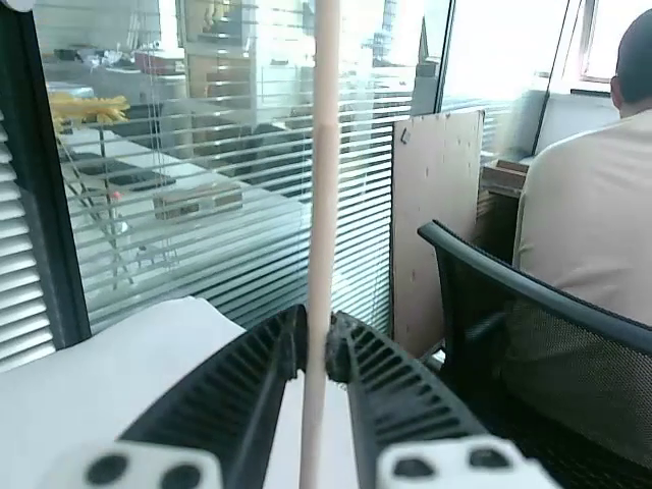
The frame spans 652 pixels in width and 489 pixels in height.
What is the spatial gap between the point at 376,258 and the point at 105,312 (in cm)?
69.0

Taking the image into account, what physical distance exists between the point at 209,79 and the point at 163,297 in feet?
1.181

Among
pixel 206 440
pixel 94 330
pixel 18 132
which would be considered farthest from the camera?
pixel 94 330

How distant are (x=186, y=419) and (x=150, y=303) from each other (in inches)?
27.92

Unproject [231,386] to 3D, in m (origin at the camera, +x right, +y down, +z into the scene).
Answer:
(-0.018, 0.031, 0.097)

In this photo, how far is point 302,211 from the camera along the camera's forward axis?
3.163 feet

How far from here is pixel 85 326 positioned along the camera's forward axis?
64.9 centimetres

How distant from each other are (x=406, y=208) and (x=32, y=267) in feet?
2.800

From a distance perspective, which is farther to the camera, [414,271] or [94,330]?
[414,271]

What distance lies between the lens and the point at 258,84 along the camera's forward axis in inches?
31.77

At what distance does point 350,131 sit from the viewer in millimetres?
1018

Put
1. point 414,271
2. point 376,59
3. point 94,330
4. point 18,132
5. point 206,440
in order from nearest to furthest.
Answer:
point 206,440 → point 18,132 → point 94,330 → point 376,59 → point 414,271

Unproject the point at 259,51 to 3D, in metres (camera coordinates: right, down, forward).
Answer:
(-0.103, -0.315, 0.788)

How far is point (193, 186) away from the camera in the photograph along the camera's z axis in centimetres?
76.5

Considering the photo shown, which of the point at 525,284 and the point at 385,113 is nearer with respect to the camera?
the point at 525,284

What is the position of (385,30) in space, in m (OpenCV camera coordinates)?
(0.141, -0.446, 1.002)

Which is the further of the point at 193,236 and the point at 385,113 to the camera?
the point at 385,113

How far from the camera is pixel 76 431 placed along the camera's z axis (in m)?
0.508

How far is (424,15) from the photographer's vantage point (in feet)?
3.571

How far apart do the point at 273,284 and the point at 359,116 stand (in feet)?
1.358

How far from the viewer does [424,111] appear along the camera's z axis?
1.212 metres

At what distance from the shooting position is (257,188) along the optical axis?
86.5cm

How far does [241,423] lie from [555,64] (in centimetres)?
212.8
